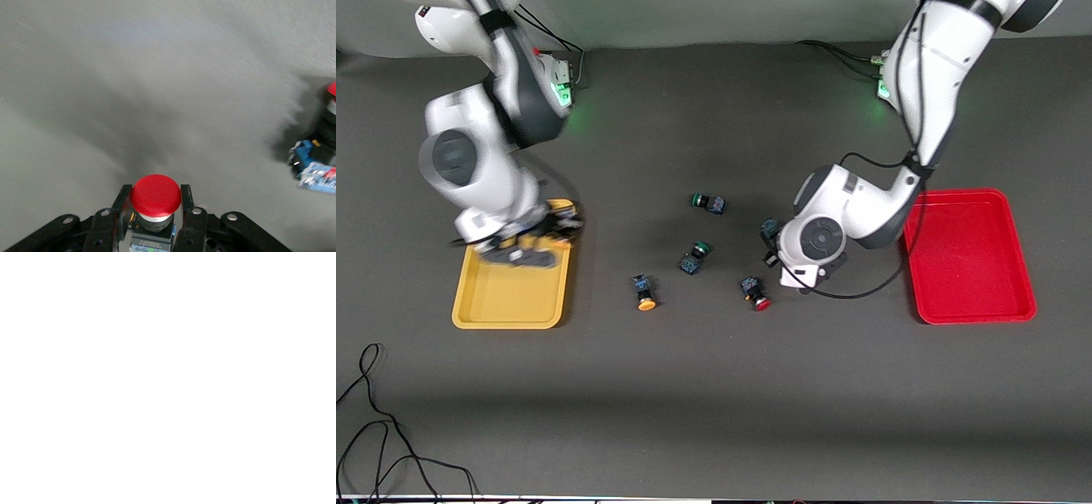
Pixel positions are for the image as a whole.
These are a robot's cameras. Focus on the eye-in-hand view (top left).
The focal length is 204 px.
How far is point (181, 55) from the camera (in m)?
0.15
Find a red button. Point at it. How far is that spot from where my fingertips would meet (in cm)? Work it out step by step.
Where the fingertips would meet: pixel (156, 205), depth ≈ 16.4 cm
Red button: pixel (156, 195), depth ≈ 13.5 cm
Forward = object depth − fingertip depth = 13.5 − 16.4 = -2.9 cm
Right of the fingertips ≈ 0.1 cm
Down from the fingertips ≈ -1.8 cm
Straight-line distance = √(forward² + right² + down²) = √((-2.9)² + 0.1² + (-1.8)²) = 3.4 cm
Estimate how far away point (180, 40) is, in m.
0.15
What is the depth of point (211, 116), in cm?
17.3
